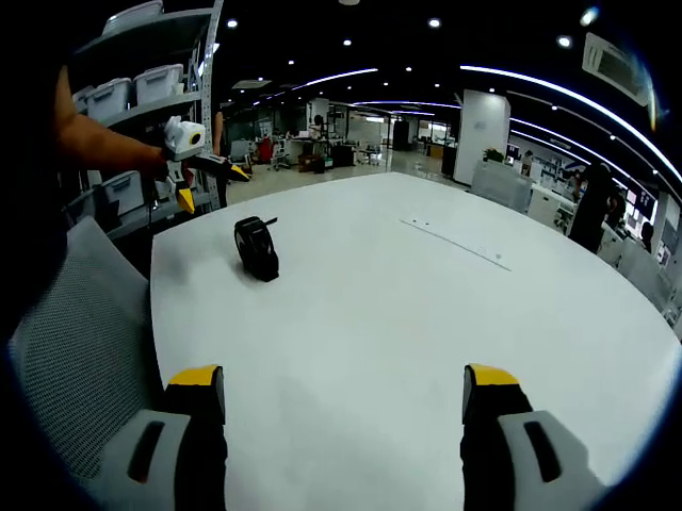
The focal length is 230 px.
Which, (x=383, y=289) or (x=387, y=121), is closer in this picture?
(x=383, y=289)

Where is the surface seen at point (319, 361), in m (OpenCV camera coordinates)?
(-0.028, 0.106, 0.227)

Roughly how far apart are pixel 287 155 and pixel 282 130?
1521 millimetres

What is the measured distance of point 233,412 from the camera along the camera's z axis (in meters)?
0.164

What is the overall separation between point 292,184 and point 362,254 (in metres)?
3.609

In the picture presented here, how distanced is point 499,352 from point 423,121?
664.0 cm

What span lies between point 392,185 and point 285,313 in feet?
2.525

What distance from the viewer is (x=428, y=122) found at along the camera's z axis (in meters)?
5.024

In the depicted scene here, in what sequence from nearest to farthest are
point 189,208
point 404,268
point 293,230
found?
1. point 189,208
2. point 404,268
3. point 293,230

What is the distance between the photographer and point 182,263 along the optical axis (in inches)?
14.69

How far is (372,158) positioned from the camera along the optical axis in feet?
17.220

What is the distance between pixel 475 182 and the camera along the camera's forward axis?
4.510 feet

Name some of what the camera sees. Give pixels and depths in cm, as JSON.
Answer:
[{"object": "tape measure", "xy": [256, 248], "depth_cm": 31.7}]

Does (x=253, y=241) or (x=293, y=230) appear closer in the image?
(x=253, y=241)

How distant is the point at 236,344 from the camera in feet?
0.772

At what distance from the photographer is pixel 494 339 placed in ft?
0.798

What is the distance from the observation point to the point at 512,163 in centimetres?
397.8

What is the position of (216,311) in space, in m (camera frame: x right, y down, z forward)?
(-0.180, 0.067, 0.277)
